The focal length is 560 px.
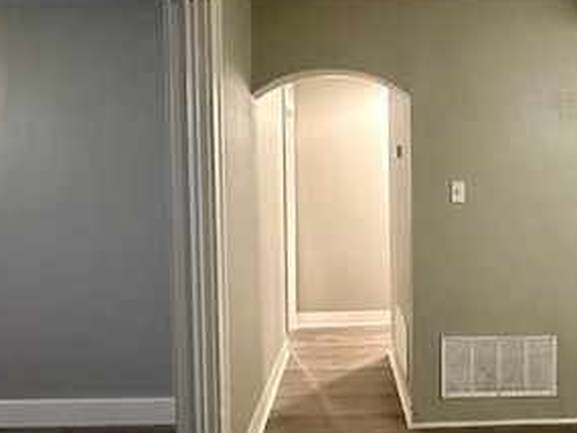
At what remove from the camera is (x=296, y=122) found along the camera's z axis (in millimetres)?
4987

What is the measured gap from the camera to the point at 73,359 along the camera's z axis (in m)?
3.23

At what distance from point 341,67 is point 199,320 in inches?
57.8

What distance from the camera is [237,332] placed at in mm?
2474

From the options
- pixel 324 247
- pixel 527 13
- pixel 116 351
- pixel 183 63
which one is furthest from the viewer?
pixel 324 247

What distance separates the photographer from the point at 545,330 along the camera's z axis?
9.21 ft

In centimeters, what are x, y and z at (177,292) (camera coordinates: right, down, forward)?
(-38, 27, 212)

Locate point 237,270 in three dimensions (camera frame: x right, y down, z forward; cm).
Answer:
(-20, 23, 248)

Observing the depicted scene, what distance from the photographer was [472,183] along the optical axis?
2797 millimetres

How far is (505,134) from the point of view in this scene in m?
2.76

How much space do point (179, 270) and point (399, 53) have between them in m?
1.55

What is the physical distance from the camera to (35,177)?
318 centimetres

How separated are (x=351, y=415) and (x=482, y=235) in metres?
1.23

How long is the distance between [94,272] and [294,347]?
6.18 feet

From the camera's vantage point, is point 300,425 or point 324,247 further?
point 324,247

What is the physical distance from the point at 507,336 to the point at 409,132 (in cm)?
118

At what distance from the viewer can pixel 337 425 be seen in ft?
9.86

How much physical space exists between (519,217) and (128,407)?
91.3 inches

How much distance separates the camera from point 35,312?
3.23m

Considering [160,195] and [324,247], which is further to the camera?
[324,247]

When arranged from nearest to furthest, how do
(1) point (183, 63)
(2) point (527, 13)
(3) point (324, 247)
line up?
(1) point (183, 63), (2) point (527, 13), (3) point (324, 247)

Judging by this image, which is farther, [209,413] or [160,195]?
[160,195]

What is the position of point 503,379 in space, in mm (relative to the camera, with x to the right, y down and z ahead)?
(1135, 851, 2843)
